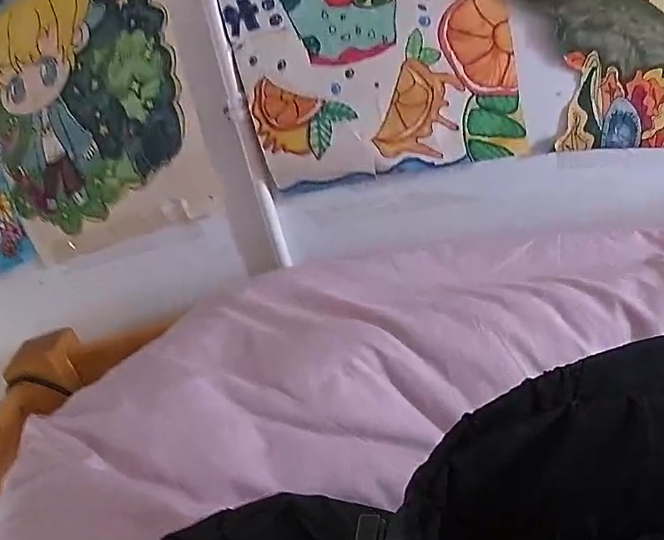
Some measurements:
Question: Given the pink cover @ <325, 370> and the spot at pixel <52, 81>, return the one farther from the camera.
[A] the spot at pixel <52, 81>
[B] the pink cover @ <325, 370>
Answer: A

Question: Given the spot at pixel <561, 123> and the spot at pixel <240, 256>, return the one farther from the camera.
[A] the spot at pixel <561, 123>
[B] the spot at pixel <240, 256>
Answer: B

Question: The spot at pixel <515, 113> is how far from the camera?
[A] 1447 millimeters
[B] 2532 millimeters
[C] 827 millimeters
[D] 473 millimeters
Answer: D

Question: Camera distance of the spot at pixel <78, 104>?
[A] 890 millimeters
[B] 259 millimeters
[C] 480 millimeters
Answer: C

Question: How long would a straight line from the spot at pixel <240, 256> to the pink cover @ <325, 370> be?
[A] 238 millimeters
[B] 127 millimeters
[C] 67 millimeters
Answer: A

Question: what is distance of the spot at pixel <425, 275> to the camera
[A] 299 millimeters
[B] 458 millimeters
Answer: B

